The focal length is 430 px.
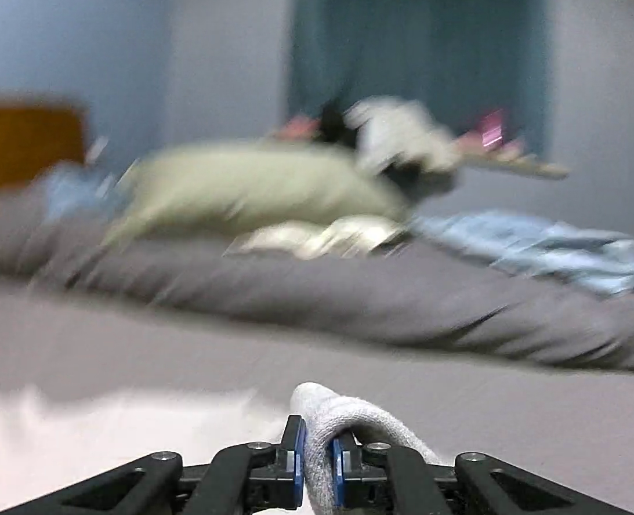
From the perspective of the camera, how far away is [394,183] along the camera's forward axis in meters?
2.157

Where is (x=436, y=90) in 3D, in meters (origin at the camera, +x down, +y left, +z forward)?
(-1.013, -0.698, 2.362)

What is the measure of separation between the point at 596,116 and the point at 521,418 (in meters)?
2.258

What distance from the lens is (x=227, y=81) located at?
2.451 metres

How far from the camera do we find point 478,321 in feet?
2.062

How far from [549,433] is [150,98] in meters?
2.761

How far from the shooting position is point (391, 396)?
518 millimetres

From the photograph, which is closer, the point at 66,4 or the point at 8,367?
the point at 8,367

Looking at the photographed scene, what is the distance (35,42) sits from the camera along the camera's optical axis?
1.634m

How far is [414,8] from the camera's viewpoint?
2285 millimetres

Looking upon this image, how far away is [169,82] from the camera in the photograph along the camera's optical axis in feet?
8.326

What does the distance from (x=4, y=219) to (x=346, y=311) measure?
0.948m

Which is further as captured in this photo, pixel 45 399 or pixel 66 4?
pixel 66 4

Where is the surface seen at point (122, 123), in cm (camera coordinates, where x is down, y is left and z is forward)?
(-83.6, 115.4, 231.7)

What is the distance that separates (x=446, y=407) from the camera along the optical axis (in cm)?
49.4

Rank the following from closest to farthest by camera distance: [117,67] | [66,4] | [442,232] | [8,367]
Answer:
[8,367], [442,232], [66,4], [117,67]

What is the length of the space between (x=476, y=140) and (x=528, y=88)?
46.8cm

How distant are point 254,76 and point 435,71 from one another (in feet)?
3.483

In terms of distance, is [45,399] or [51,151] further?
[51,151]

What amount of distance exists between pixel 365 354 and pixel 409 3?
2434 millimetres

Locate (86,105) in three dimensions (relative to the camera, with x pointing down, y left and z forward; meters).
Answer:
(-0.887, 1.259, 2.038)

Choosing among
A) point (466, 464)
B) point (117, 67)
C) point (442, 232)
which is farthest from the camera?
point (117, 67)

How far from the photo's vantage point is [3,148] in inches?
57.92
